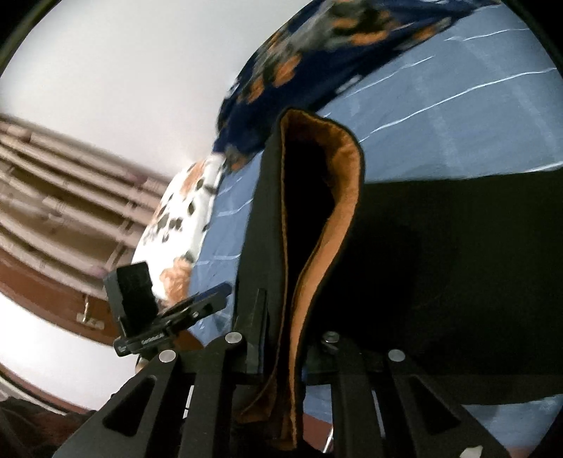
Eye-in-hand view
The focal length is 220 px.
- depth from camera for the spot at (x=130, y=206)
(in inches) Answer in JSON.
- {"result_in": 35.9}
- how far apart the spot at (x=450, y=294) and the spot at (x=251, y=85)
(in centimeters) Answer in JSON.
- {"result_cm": 53.7}
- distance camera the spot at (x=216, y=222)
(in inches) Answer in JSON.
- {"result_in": 23.3}
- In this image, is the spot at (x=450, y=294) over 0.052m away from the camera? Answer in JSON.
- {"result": true}
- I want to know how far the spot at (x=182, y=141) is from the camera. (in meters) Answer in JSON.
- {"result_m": 0.792}
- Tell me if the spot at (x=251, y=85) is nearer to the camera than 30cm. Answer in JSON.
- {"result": false}
